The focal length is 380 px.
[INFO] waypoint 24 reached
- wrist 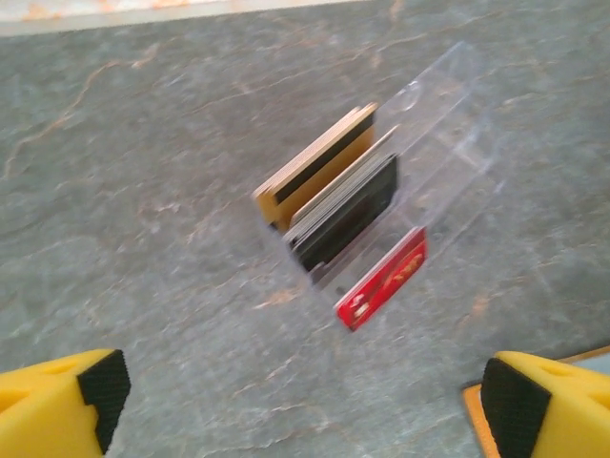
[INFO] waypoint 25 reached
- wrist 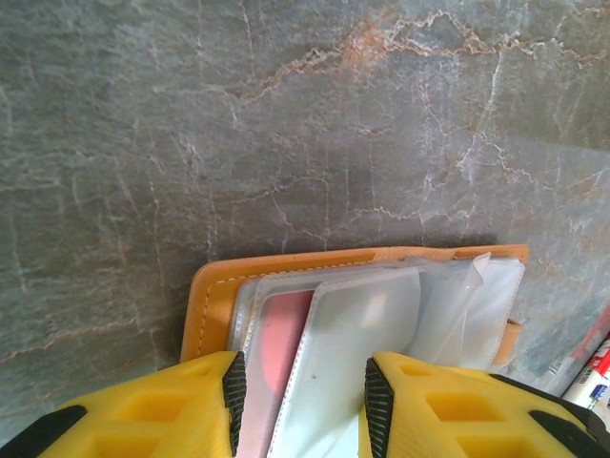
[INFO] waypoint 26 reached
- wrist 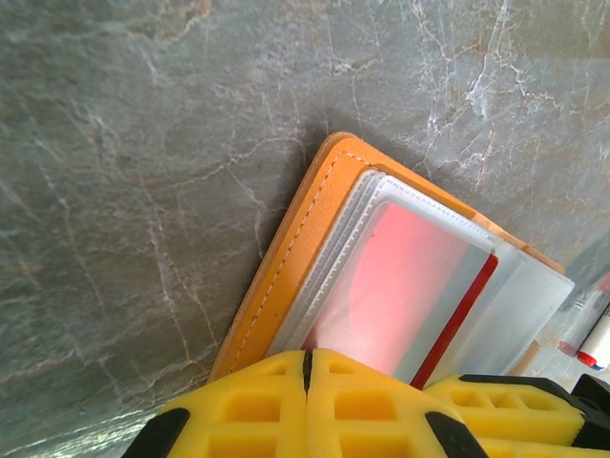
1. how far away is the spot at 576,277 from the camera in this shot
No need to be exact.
248 mm
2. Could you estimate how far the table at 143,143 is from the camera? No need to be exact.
61 mm
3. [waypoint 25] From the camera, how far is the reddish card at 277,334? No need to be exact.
102 mm
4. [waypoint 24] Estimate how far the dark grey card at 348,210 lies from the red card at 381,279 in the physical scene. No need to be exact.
69 mm
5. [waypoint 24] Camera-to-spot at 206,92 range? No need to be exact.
372 mm
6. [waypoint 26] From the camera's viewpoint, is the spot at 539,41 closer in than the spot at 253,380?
No
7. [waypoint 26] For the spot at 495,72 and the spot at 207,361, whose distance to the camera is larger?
The spot at 495,72
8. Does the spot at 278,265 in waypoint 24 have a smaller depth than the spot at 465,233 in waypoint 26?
No
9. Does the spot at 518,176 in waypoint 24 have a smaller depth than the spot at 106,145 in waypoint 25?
No
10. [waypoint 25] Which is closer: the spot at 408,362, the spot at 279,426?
The spot at 408,362
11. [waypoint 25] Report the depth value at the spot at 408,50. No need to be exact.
103 mm
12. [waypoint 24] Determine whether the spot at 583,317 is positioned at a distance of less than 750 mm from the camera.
Yes
